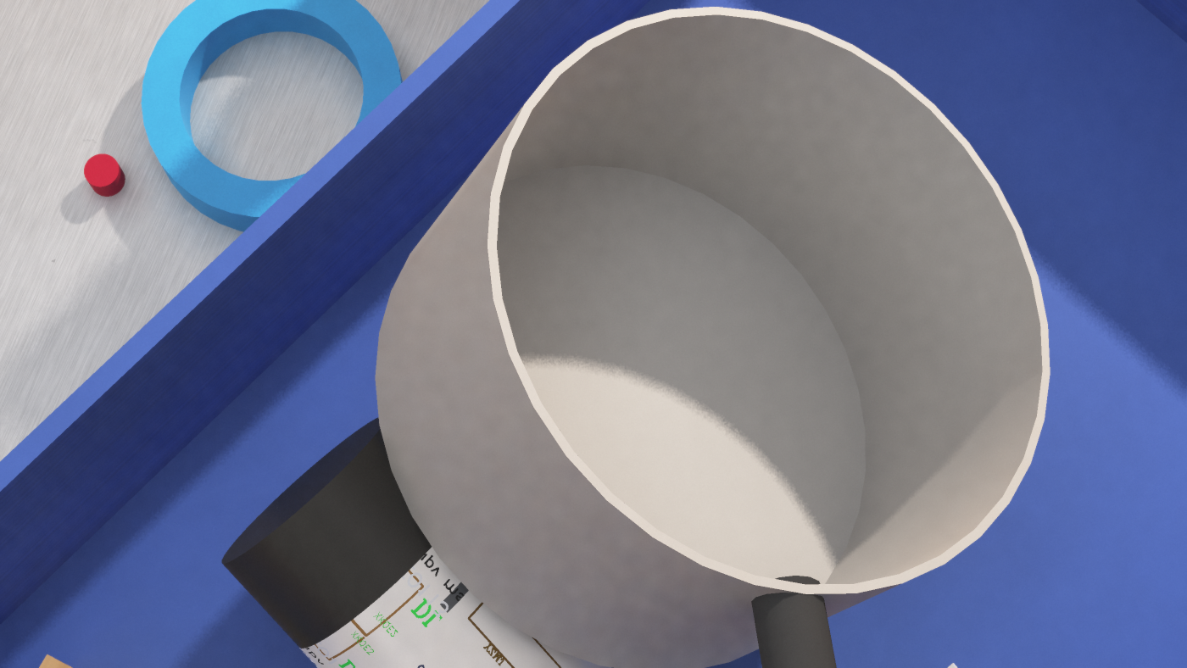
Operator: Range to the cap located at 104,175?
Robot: Depth: 92.4 centimeters.
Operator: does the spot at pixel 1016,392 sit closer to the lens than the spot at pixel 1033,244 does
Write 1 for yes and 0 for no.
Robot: 1
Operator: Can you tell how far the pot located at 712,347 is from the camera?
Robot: The depth is 82.2 centimeters.
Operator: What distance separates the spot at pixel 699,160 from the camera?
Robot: I'd say 82.7 centimeters.
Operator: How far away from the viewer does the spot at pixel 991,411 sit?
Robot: Approximately 75.8 centimeters.
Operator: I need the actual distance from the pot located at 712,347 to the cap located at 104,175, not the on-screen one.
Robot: I get 27.6 centimeters.
